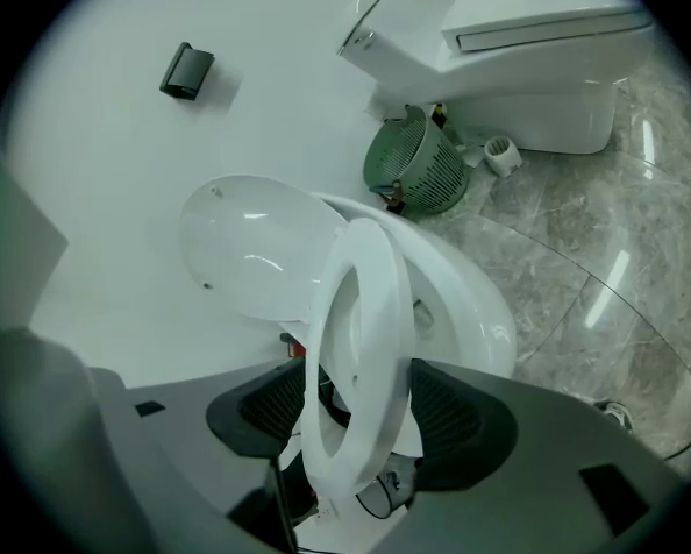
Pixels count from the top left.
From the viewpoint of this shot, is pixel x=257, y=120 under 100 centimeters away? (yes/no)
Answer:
yes
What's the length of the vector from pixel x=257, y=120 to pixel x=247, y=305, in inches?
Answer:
25.3 inches
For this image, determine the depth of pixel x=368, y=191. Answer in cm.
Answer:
76.5 centimeters
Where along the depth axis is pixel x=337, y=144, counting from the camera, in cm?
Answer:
61.1 centimeters
